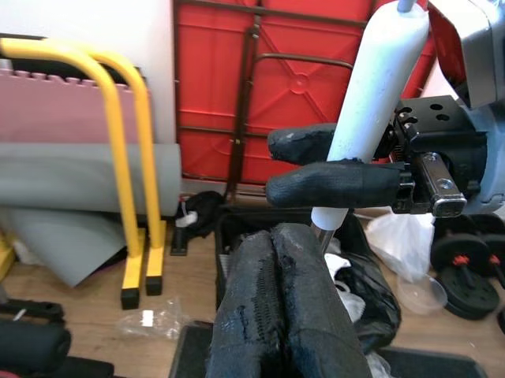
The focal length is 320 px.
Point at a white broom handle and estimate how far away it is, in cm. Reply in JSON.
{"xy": [371, 95], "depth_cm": 13.9}
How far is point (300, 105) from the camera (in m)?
1.042
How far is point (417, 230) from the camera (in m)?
1.119
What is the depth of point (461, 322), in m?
1.028
